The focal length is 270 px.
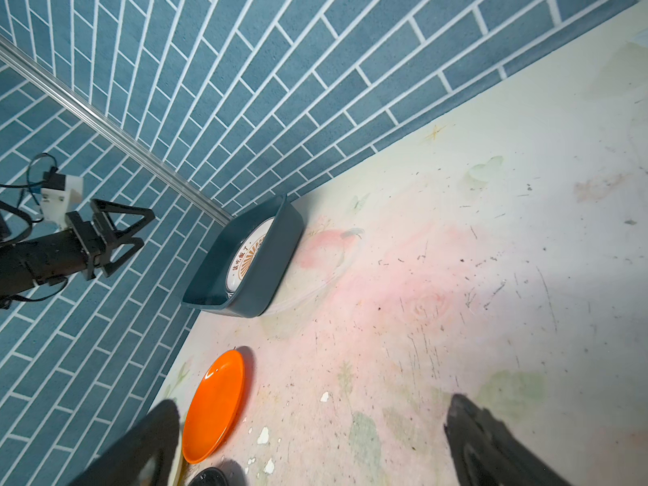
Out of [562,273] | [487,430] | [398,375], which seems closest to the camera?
[487,430]

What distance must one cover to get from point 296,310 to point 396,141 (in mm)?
324

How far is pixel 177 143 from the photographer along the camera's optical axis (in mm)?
717

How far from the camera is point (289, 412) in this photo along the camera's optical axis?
312mm

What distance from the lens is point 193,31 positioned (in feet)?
1.570

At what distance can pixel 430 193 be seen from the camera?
358 mm

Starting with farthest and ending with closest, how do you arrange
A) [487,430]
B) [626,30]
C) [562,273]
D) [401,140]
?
[401,140] > [626,30] > [562,273] > [487,430]

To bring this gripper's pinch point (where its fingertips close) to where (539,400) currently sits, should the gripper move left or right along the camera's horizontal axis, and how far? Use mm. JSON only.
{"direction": "right", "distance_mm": 142}

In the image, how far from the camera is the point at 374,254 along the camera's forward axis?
0.366 metres

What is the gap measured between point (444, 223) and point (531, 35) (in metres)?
0.261

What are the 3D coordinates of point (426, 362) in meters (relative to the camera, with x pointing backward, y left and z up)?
(-0.239, -0.088, -0.097)

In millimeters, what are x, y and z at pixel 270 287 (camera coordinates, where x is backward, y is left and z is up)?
(-478, 95, -76)

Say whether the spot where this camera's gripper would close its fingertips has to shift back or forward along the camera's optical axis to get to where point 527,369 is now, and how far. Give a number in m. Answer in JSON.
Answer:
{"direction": "forward", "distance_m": 0.099}

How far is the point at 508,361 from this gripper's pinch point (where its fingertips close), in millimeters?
177

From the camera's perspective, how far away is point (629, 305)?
176 millimetres

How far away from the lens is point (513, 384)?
19.0 cm

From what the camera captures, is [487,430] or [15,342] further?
[15,342]

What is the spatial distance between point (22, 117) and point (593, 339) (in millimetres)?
1053

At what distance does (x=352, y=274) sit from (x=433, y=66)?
0.312m

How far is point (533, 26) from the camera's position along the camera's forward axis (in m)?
0.362

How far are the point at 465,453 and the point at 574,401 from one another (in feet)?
0.455

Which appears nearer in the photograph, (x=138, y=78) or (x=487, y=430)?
(x=487, y=430)

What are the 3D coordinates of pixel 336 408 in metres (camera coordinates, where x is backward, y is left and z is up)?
(-0.273, -0.012, -0.157)

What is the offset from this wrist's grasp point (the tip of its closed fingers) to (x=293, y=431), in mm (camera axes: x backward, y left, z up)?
(-201, 27, -141)

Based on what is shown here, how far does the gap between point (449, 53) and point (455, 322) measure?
0.360m

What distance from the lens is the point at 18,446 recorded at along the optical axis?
50.3 cm

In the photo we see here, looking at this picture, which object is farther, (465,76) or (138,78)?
(138,78)
